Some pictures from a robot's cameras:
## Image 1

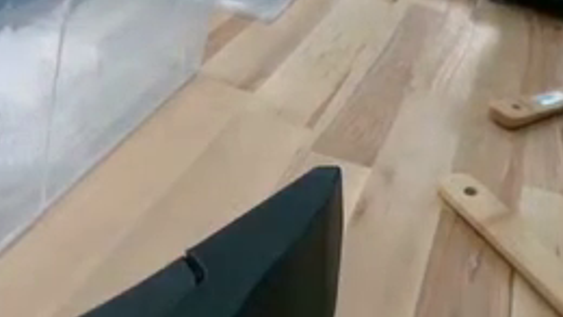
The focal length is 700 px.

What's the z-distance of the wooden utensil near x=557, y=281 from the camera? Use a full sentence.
The camera sees the wooden utensil near x=557, y=281 at a depth of 35.0 cm.
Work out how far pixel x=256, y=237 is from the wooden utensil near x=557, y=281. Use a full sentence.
The direct distance between pixel x=256, y=237 and the wooden utensil near x=557, y=281 works out to 30.8 cm.
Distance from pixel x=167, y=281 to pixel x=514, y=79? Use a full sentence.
Pixel x=514, y=79 and pixel x=167, y=281 are 56.1 cm apart.
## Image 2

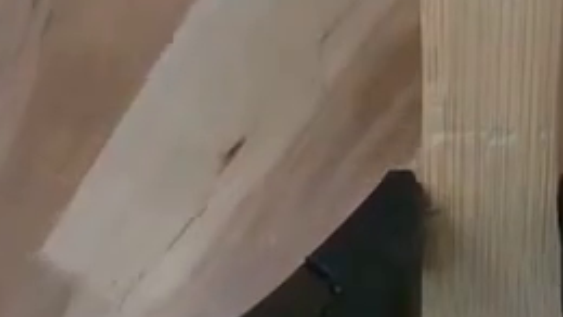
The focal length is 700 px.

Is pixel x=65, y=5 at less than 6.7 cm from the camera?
no
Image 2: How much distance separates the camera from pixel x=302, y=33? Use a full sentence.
The z-distance from the camera to pixel x=302, y=33 is 11.4 cm.
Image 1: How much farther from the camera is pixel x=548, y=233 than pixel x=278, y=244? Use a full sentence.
Behind pixel x=278, y=244, at a greater camera distance, sits pixel x=548, y=233, by 32.1 cm.
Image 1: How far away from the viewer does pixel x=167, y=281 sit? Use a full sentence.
The image puts pixel x=167, y=281 at a depth of 7.6 cm.
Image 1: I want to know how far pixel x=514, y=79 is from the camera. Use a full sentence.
Pixel x=514, y=79 is at a depth of 58.7 cm.
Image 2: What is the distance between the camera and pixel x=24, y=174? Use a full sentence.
The image puts pixel x=24, y=174 at a depth of 13.7 cm.
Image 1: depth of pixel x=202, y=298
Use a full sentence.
Looking through the camera, pixel x=202, y=298 is about 7.1 cm away.
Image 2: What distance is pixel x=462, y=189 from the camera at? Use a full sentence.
Relative to the camera, pixel x=462, y=189 sits at a depth of 9.8 cm.
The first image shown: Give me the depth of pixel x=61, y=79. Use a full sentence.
Pixel x=61, y=79 sits 33.7 cm from the camera.
